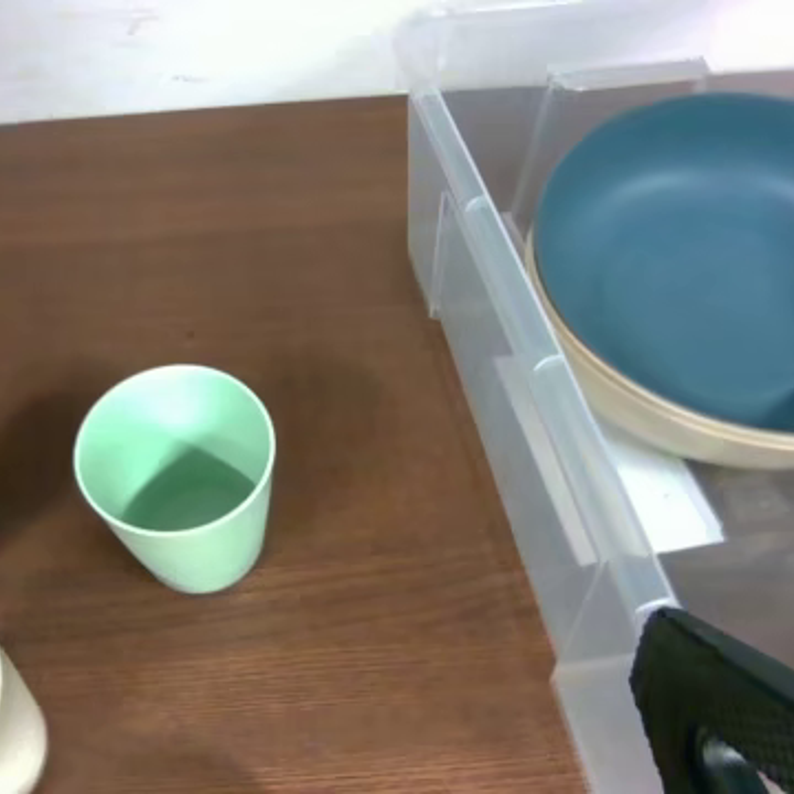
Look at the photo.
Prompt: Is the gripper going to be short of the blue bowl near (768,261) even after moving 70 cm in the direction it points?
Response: No

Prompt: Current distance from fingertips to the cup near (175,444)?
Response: 24.0 cm

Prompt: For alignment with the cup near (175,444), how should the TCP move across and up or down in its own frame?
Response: Left 5.7 cm, down 9.1 cm

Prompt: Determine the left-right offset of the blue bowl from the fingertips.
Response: Right 25.8 cm

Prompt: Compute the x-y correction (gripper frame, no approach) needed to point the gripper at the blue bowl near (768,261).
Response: Right 25.8 cm, down 3.2 cm

